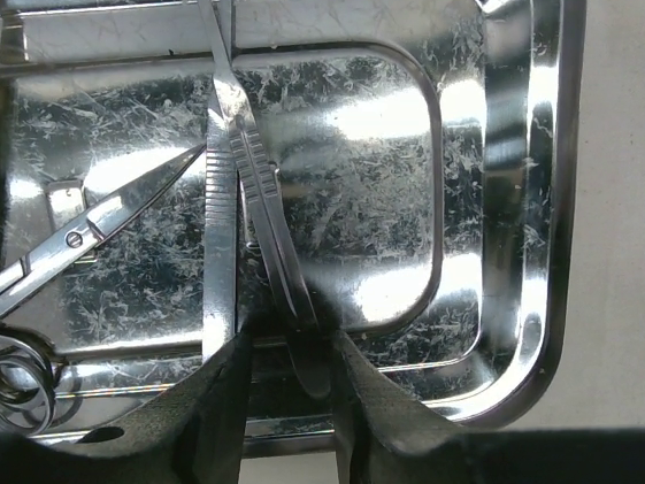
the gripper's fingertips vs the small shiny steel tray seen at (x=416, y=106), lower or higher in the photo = lower
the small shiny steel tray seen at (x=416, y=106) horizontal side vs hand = right
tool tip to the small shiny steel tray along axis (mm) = 44
